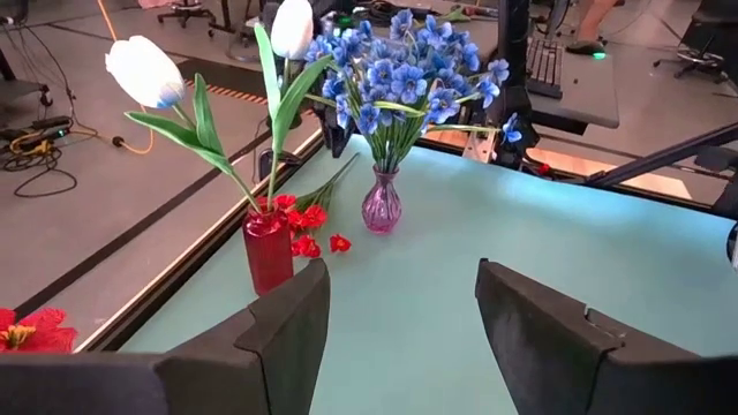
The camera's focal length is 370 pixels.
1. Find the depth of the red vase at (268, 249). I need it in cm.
42 centimetres
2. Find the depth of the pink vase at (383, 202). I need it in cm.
55 centimetres
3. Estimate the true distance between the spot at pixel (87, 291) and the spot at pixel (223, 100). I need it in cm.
182 centimetres
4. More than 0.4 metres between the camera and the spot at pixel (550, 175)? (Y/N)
Y
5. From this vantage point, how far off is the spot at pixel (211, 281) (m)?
0.49 metres
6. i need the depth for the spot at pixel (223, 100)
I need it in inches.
113 inches
